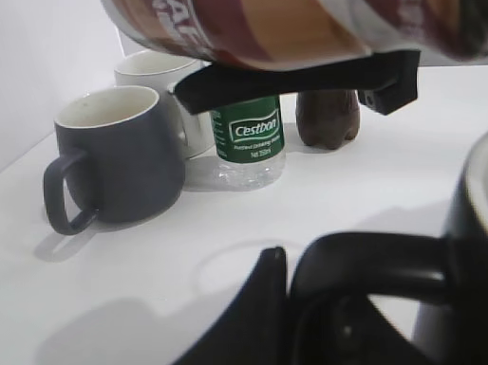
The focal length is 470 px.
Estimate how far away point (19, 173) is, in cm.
44.9
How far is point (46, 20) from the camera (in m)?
0.52
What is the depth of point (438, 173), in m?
0.39
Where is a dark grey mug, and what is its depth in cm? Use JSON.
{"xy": [121, 164], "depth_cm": 33.8}
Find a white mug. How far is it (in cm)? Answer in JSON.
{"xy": [148, 68], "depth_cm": 43.8}
